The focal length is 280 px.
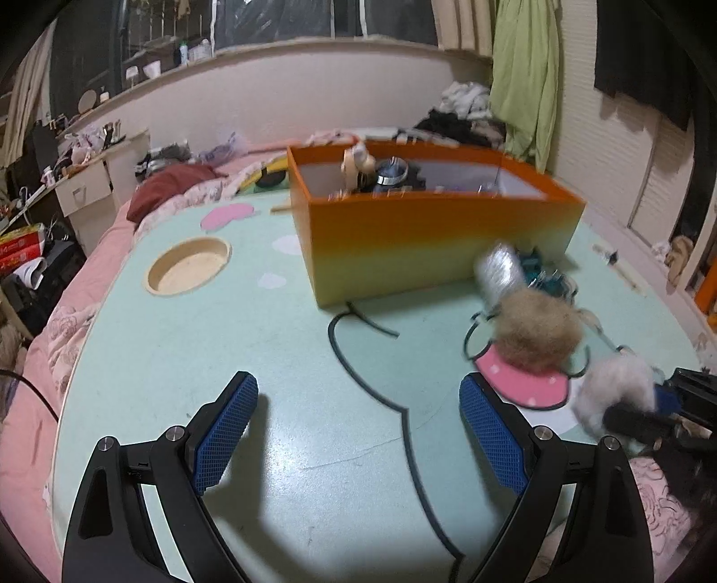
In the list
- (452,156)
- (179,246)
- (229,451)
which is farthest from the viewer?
(452,156)

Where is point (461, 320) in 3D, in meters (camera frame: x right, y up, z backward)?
(0.065, -0.012, -0.162)

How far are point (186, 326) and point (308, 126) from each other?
1.342 meters

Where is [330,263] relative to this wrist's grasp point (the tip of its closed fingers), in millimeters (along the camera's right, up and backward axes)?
(-14, 55, -18)

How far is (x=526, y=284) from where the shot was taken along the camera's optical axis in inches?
5.99

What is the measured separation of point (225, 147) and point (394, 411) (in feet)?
4.633

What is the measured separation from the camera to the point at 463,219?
150 mm

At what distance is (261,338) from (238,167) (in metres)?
1.162

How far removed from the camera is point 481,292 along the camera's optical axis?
181 mm

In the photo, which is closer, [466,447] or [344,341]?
[466,447]

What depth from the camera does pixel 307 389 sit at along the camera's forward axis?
0.417 ft

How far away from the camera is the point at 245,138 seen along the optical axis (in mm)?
1123

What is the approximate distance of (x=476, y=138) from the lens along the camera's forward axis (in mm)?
985

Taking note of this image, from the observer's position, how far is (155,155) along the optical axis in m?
0.950

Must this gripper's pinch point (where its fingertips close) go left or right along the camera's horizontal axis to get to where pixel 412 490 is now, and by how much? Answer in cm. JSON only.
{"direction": "right", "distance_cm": 2.3}

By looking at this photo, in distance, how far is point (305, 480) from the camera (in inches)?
3.73

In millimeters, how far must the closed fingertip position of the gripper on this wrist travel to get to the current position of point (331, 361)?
15

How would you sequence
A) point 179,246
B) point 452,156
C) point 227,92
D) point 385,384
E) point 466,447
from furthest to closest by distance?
point 227,92 → point 452,156 → point 179,246 → point 385,384 → point 466,447

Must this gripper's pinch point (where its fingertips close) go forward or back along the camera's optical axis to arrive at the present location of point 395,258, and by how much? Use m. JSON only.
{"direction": "forward", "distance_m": 0.028}

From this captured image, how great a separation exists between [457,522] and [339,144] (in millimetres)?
272

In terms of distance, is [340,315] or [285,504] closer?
[285,504]

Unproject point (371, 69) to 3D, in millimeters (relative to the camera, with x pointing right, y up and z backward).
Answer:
(75, 1127, -992)

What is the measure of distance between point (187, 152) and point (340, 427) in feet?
4.917

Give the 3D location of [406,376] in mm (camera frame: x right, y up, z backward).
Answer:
(25, -38, -134)

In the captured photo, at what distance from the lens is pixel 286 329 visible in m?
0.153

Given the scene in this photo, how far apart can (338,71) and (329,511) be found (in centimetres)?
148.4

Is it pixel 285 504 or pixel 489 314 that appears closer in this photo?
pixel 285 504
